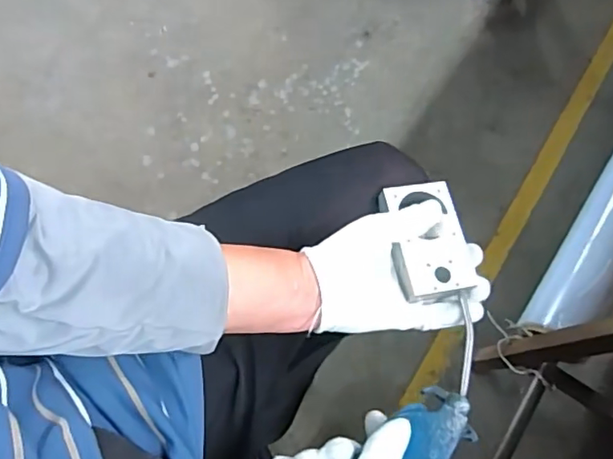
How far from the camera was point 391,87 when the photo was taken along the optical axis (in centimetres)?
113.2

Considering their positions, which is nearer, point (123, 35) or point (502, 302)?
point (502, 302)

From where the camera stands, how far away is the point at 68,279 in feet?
1.056

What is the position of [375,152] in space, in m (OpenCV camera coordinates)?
(0.068, -0.076, 0.547)

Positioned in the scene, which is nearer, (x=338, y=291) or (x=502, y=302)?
(x=338, y=291)

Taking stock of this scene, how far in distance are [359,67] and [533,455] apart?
79.9cm

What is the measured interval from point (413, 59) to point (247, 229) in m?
0.798

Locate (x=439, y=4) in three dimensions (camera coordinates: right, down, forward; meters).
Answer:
(0.285, -0.484, 1.198)

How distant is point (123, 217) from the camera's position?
36.3 centimetres

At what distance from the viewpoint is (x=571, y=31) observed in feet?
3.685

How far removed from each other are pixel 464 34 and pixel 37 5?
2.999 feet

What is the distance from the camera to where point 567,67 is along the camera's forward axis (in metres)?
1.111

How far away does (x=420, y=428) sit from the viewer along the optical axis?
400 millimetres

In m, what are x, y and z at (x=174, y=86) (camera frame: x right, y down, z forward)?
(-0.272, -0.296, 1.150)

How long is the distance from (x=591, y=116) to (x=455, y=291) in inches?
30.48

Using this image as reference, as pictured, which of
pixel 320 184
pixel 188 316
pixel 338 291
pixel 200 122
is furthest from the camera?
pixel 200 122

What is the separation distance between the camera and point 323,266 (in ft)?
1.474

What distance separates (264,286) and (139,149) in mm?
798

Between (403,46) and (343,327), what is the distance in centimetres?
86.4

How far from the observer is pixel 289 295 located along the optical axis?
0.417 meters

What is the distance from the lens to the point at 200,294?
371mm

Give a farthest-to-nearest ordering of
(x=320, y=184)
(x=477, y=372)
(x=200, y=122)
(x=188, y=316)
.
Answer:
(x=200, y=122)
(x=477, y=372)
(x=320, y=184)
(x=188, y=316)
